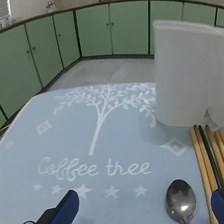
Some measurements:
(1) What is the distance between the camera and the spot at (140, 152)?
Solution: 0.17m
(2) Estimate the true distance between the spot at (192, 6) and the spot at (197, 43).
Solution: 1.82m
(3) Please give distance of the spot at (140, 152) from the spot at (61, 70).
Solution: 1.86m
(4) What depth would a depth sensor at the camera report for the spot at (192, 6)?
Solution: 1.36m
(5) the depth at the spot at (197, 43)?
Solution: 0.13m
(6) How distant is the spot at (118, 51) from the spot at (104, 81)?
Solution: 0.70m
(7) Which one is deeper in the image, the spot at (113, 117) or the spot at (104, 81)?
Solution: the spot at (104, 81)
